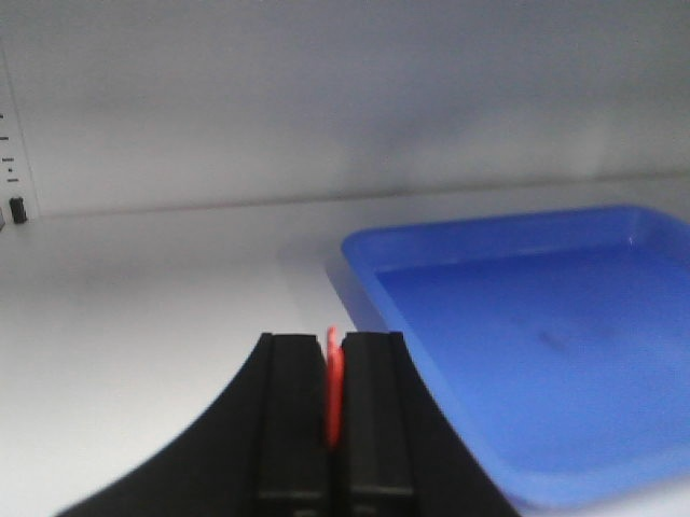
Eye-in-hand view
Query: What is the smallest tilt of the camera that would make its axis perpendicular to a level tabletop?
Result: 60 degrees
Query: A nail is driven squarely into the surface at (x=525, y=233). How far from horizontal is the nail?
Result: 20 degrees
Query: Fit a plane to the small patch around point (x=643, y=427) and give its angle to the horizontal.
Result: 2 degrees
